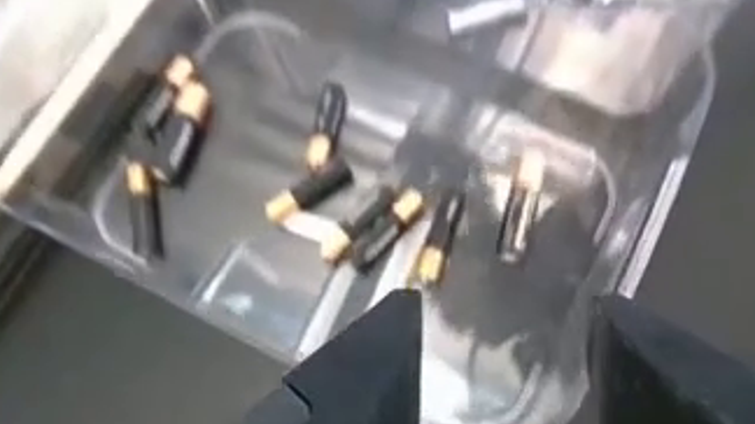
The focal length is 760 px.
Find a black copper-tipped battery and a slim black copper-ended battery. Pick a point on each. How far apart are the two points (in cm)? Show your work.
Black copper-tipped battery: pixel (329, 180), depth ≈ 35.9 cm
Slim black copper-ended battery: pixel (138, 173), depth ≈ 36.1 cm
Gap in the image plane ≈ 9.2 cm
Depth gap = 36.1 - 35.9 = 0.2 cm
Straight-line distance = √(gap in the image plane² + depth gap²) = √(9.2² + 0.2²) = 9.2 cm
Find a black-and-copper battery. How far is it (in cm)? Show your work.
Pixel: (520, 206)
Opposite edges: (507, 262), (536, 151)
Size in pixels = √((536 - 507)² + (262 - 151)²) = 115 px
Actual size ≈ 5.6 cm
Depth = focal length × actual size / size in pixels = 760 × 5.6 / 115 = 37.0 cm
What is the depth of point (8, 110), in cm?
32.4
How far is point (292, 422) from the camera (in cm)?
6.7
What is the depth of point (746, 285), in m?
0.34
